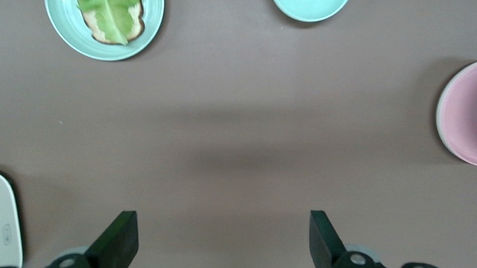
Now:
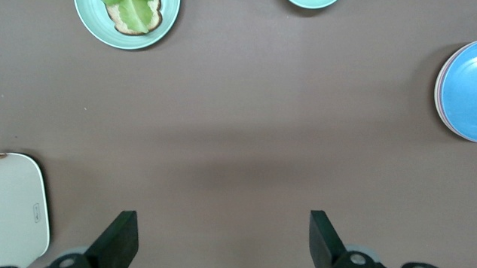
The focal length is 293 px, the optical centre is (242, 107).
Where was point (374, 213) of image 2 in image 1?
[368, 235]
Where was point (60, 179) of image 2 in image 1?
[34, 197]
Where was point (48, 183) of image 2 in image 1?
[21, 201]
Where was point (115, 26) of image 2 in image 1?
[93, 35]
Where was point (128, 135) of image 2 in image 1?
[108, 151]
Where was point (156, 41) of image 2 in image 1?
[138, 52]
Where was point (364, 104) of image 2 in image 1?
[361, 123]
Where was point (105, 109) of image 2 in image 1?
[82, 123]
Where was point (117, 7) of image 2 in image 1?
[93, 14]
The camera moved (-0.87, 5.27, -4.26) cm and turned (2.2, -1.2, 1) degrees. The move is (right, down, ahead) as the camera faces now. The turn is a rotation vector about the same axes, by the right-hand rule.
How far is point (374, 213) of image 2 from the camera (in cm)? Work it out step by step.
In image 1: (368, 235)
Lens distortion: small
Without the rotation = (368, 235) rotated by (-2.2, 1.2, -1) degrees = (380, 248)
Shift in y = 248 - 213 = 35 px
Pixels from centre = 248 - 107 = 141 px
Depth = (focal length × move down - pixels from centre × move ahead) / shift = (293 × 5.27 - 141 × (-4.26)) / 35 = (1544.11 - (-600.66)) / 35 = 2144.77 / 35 = 61.3 cm
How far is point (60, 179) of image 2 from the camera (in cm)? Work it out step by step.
In image 1: (34, 197)
Lens distortion: small
Without the rotation = (34, 197) rotated by (-2.2, 1.2, -1) degrees = (42, 212)
Shift in y = 212 - 179 = 33 px
Pixels from centre = 212 - 107 = 105 px
Depth = (focal length × move down - pixels from centre × move ahead) / shift = (293 × 5.27 - 105 × (-4.26)) / 33 = (1544.11 - (-447.3)) / 33 = 1991.41 / 33 = 60.3 cm
